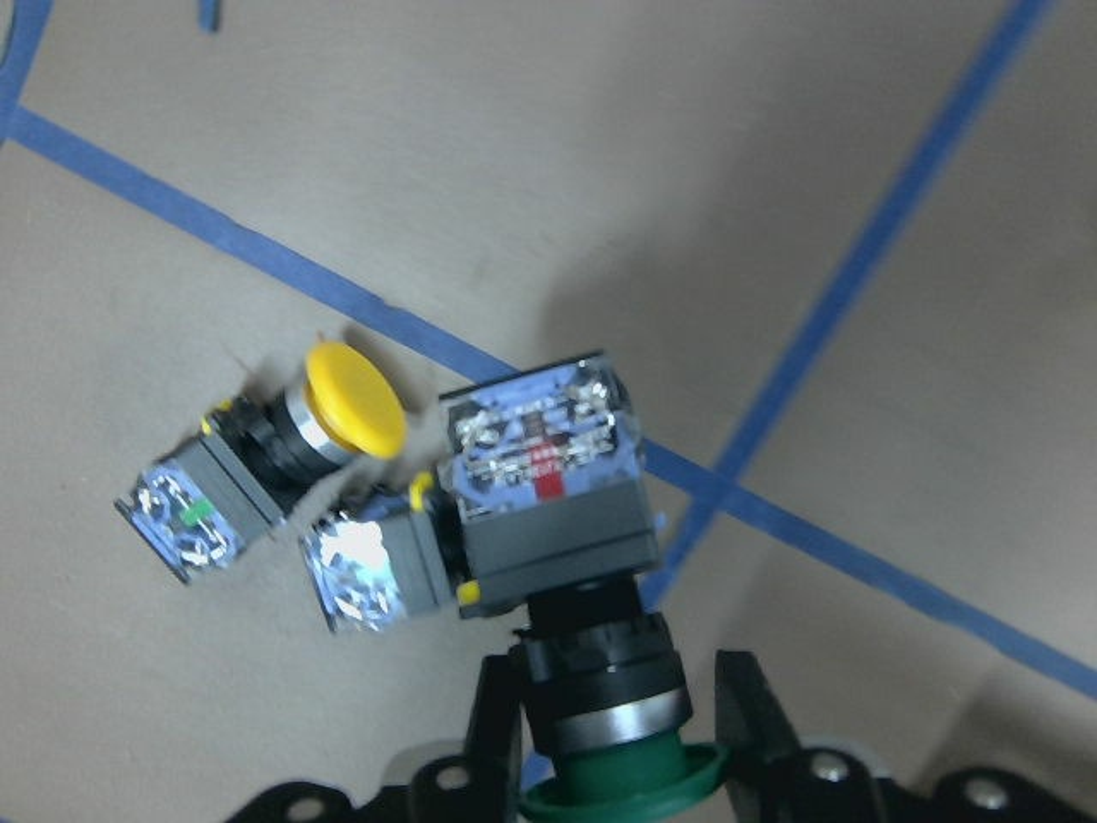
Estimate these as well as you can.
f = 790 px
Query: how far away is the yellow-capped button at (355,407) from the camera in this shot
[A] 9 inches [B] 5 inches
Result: A
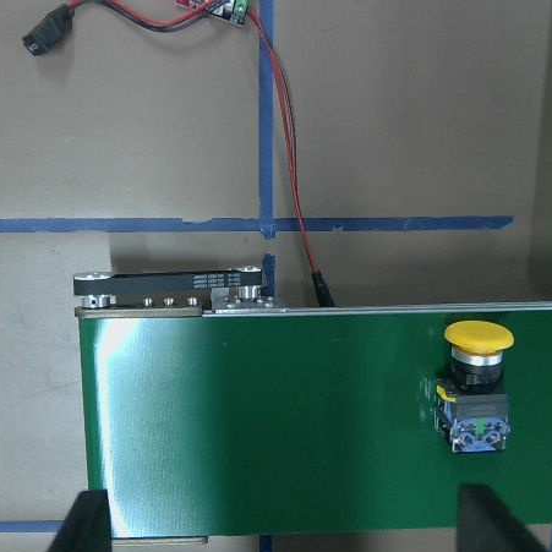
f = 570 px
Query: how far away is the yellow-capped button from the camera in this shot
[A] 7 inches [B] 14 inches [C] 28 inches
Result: B
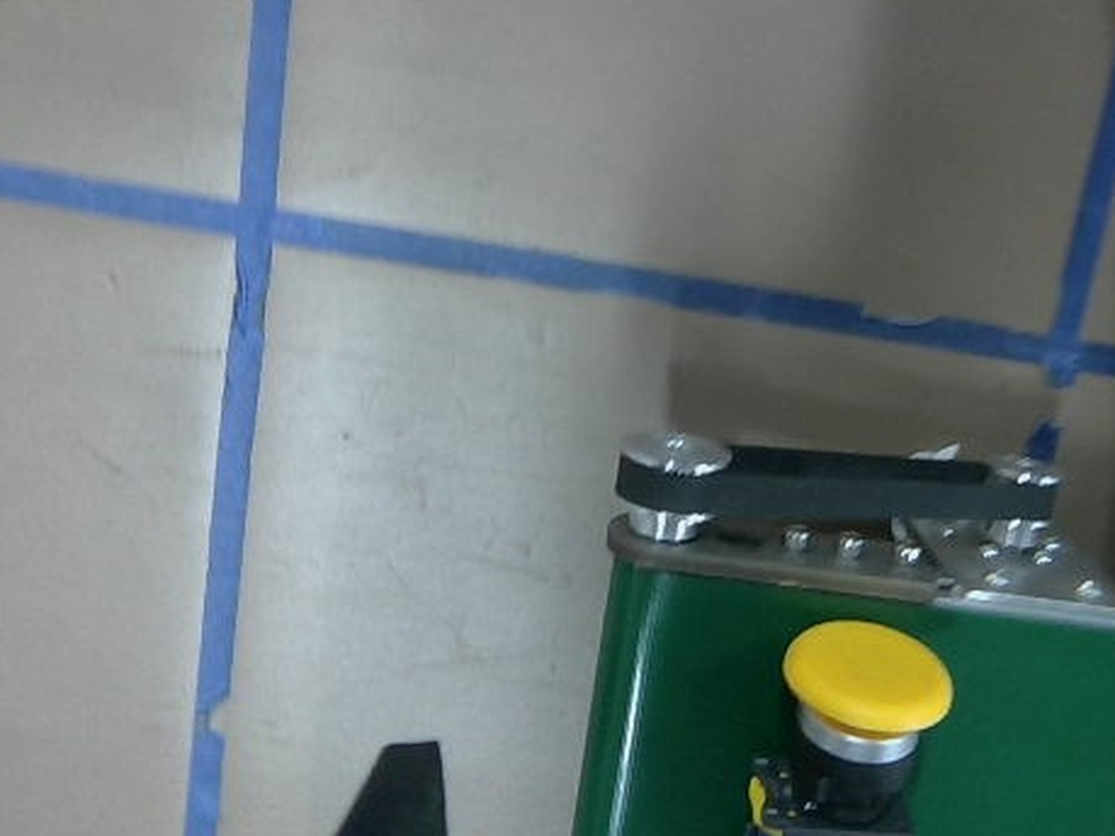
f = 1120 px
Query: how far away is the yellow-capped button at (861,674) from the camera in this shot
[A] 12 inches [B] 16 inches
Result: A
